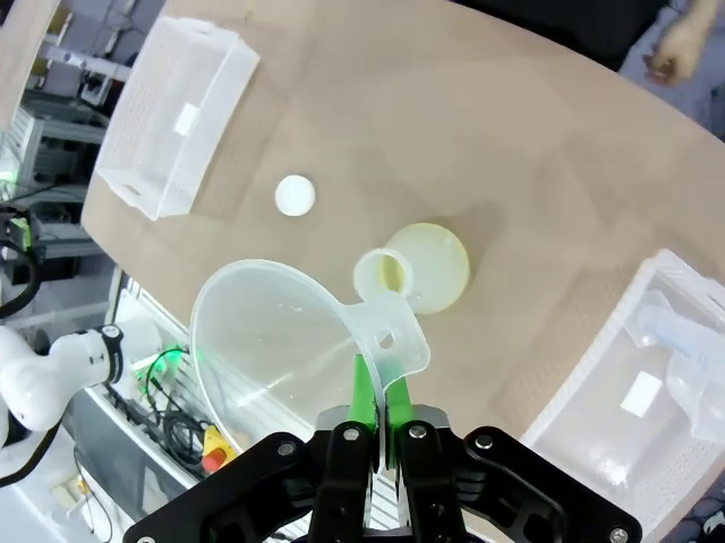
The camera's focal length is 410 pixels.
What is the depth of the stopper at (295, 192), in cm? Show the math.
Real span ≈ 5.6 cm
Edge pixels: (295, 174), (295, 216)
Span in pixels = 216 - 174 = 42 px
Distance = focal length * real span / span in pixels = 410 * 5.6 / 42 = 54.7 cm
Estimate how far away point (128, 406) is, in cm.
87.1
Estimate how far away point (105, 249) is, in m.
0.694
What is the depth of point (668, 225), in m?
0.373
